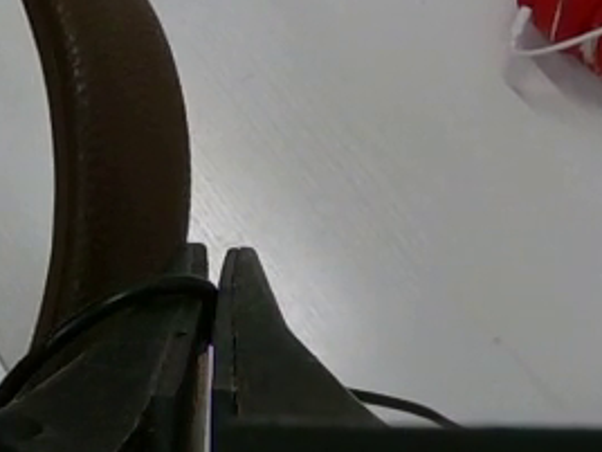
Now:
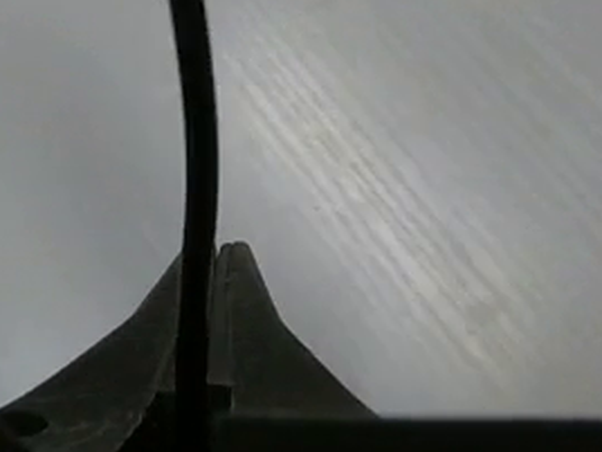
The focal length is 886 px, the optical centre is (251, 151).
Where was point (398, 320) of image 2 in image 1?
[277, 238]
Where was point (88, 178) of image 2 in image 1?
hidden
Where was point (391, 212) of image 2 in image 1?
[276, 187]
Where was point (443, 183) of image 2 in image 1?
[301, 174]
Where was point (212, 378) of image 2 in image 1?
on the gripper
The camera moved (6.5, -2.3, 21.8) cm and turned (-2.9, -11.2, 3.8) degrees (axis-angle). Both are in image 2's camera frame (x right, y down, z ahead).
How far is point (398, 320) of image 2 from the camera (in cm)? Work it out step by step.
Same point in image 1: (277, 238)
Lens distortion: small
Corrected for the turn = (277, 238) rotated by (2.9, 11.2, -3.8) degrees = (458, 187)
Shift in y = 187 - 320 = -133 px
Pixels from centre = 187 - 151 = 36 px
Depth = (focal length × move down - pixels from centre × move ahead) / shift = (886 × (-2.3) - 36 × 21.8) / (-133) = (-2037.8 - 784.8) / (-133) = -2822.6 / (-133) = 21.2 cm
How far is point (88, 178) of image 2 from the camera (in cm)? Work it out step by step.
Same point in image 1: hidden, so can't triangulate
Depth ≈ 24.9 cm
